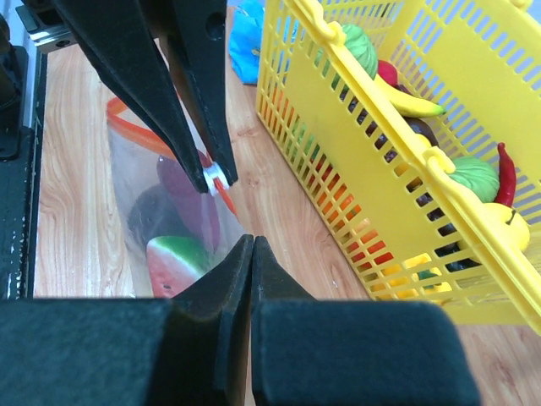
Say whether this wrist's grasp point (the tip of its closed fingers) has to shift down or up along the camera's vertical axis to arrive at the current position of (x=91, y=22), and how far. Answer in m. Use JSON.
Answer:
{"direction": "up", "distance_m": 0.068}

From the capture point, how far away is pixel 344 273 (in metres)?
0.451

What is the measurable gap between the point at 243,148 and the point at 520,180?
16.00 inches

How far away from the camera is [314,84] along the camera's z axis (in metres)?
0.360

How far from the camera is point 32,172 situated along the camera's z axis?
415mm

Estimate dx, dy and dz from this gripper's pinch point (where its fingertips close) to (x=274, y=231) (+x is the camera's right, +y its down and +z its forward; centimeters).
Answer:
(1.5, 2.3, 30.8)

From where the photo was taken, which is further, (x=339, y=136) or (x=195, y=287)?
(x=339, y=136)

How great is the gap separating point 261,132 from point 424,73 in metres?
0.286

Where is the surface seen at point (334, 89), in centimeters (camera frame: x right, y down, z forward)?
(6.8, -11.5, 33.7)

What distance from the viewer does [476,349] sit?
44.5 centimetres

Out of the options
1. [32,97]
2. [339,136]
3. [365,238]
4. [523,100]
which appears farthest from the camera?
[32,97]

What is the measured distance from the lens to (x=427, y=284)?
0.319 meters

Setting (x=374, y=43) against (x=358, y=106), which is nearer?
(x=358, y=106)

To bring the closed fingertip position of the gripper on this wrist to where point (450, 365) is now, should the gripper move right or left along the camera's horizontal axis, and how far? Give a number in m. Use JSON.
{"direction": "right", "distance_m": 0.023}

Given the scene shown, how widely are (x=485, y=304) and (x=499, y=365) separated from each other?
26.4 cm

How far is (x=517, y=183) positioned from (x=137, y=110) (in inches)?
21.11

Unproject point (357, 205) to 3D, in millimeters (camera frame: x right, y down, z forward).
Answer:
(104, 6, 384)

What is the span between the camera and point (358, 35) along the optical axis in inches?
16.75

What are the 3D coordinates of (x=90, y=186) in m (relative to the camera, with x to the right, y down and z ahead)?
(-0.231, -0.018, 0.423)

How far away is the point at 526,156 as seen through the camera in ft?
1.485

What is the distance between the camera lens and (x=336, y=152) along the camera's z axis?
37.2 cm

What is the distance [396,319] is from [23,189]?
1.598 feet

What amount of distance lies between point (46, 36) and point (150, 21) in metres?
0.061

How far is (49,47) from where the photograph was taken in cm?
14.2

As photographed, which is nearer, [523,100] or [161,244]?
[161,244]

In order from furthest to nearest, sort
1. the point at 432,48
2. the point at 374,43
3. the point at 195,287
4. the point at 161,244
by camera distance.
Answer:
1. the point at 374,43
2. the point at 432,48
3. the point at 161,244
4. the point at 195,287

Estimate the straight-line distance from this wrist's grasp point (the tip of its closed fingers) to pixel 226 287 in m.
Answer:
0.062
